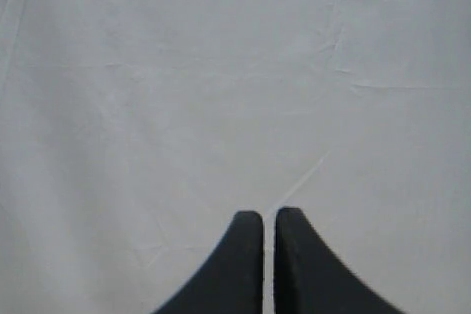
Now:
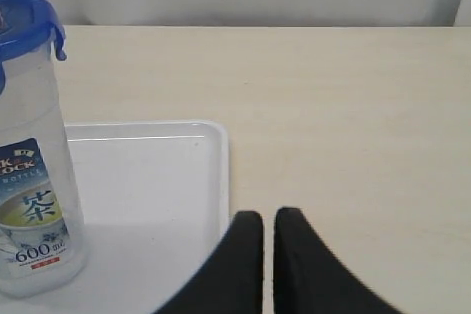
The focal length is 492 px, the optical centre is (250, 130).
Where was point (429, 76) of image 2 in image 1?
out of view
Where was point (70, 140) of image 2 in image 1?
out of view
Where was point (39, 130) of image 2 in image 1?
out of view
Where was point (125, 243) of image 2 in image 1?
out of view
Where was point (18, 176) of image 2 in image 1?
out of view
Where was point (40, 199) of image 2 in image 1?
out of view
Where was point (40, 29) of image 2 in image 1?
out of view
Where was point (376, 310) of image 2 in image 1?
on the gripper
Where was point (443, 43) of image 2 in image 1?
out of view
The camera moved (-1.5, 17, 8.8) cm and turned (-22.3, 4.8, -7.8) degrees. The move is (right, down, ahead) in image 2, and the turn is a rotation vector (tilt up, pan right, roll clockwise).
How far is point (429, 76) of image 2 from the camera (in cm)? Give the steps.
Same point in image 1: out of view, so can't triangulate
Estimated depth ~ 58.4 cm
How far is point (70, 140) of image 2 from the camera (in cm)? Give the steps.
Same point in image 1: out of view, so can't triangulate
Estimated depth ~ 46.4 cm
